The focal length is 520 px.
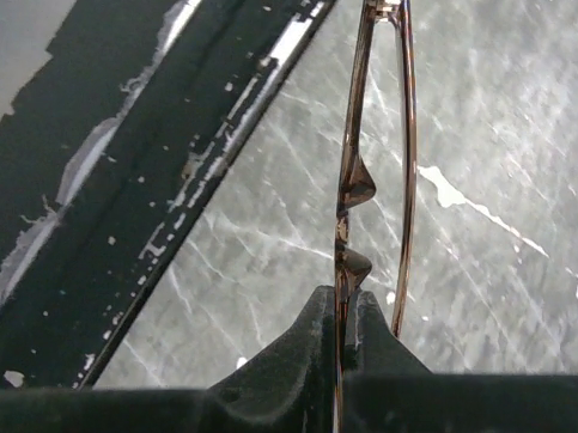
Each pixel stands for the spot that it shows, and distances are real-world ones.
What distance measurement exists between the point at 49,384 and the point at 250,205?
6.47 inches

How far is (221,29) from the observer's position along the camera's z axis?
333mm

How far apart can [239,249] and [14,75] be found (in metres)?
0.162

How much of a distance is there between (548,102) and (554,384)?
36.4cm

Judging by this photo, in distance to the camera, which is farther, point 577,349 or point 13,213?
point 577,349

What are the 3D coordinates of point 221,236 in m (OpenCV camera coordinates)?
(-0.041, 0.013, 0.340)

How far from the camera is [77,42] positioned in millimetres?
328

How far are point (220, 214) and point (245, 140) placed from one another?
4.9 centimetres

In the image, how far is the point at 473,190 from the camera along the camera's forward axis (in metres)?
0.345

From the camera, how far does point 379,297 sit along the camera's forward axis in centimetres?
34.5

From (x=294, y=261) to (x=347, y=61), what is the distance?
5.27 inches

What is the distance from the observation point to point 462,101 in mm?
342

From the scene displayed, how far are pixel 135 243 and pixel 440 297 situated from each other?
0.202 m

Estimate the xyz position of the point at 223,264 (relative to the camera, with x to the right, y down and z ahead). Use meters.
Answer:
(-0.041, 0.031, 0.341)

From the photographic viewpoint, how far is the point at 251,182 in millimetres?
339

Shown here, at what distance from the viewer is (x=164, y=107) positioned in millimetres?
333

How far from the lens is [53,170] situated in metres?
0.330

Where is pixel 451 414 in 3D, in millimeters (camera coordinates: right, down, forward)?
(10, 12, 31)

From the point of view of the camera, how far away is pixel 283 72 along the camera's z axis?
1.105 feet
